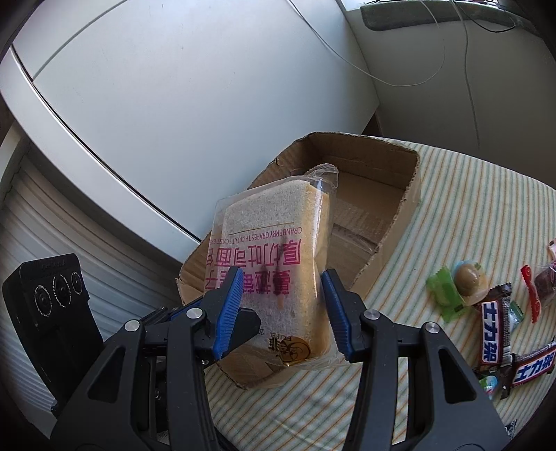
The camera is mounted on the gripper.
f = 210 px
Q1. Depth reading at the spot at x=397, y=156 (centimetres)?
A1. About 18.6 cm from the camera.

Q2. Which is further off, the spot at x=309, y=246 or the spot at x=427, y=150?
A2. Farther: the spot at x=427, y=150

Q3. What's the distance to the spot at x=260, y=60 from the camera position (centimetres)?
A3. Maybe 26.7 cm.

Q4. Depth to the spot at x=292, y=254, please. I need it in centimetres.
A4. The depth is 10.6 cm.

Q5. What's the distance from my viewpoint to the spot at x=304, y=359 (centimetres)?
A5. Close to 8.3 cm.

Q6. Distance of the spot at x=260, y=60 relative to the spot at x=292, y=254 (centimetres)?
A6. Roughly 31.2 cm in a straight line.

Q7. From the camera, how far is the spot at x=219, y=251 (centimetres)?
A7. That's 13.7 cm.

